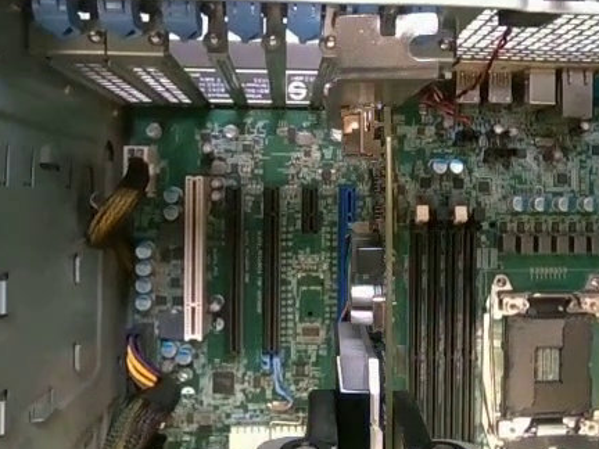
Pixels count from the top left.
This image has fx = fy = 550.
Prompt: What's the 3D distance point (531, 269) to the CPU socket at pixel (551, 363)?
Response: approx. 55 mm

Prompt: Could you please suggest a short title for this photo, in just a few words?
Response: Inside a desktop computer case

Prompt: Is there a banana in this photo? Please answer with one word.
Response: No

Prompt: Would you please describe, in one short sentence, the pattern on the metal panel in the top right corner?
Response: It has a mesh pattern of many small holes.

